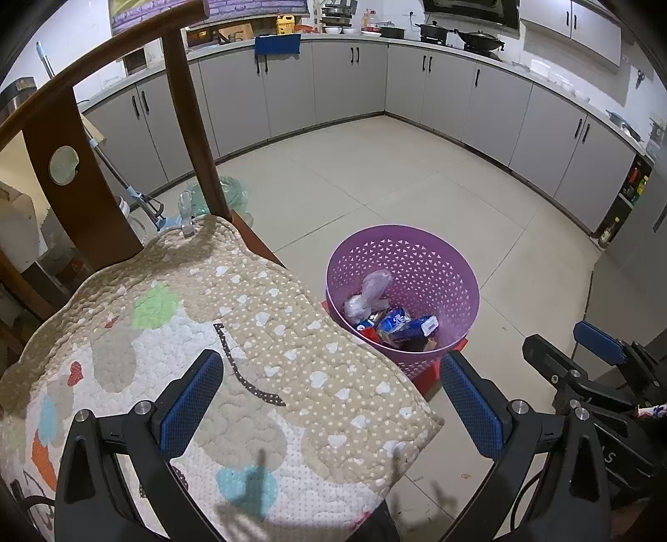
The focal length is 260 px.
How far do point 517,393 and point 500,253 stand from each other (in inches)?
23.54

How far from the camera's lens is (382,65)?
1.551m

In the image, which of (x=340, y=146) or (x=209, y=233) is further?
(x=340, y=146)

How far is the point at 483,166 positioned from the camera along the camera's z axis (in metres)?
1.433

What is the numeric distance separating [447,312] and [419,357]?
0.166 m

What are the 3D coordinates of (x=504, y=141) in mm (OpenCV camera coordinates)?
(1177, -933, 1282)

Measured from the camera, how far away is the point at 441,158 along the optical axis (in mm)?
1454

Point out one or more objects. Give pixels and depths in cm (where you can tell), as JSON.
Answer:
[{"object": "crumpled clear bag", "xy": [369, 292]}, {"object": "purple perforated basket", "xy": [433, 267], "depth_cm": 40.1}, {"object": "dark dotted strip", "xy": [246, 377], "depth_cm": 23.2}]

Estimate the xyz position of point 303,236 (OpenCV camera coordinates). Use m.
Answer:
(-0.112, -0.161, 0.983)

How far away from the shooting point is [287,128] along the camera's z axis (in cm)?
155.6

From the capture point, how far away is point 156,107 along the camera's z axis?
89.3cm

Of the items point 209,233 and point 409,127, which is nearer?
point 209,233

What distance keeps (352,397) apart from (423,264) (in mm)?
278

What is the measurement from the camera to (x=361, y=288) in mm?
462

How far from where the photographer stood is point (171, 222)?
2.892 feet

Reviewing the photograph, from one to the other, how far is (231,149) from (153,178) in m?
0.533

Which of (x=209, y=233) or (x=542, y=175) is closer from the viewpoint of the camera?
(x=209, y=233)

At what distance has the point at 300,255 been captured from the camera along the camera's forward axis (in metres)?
0.922
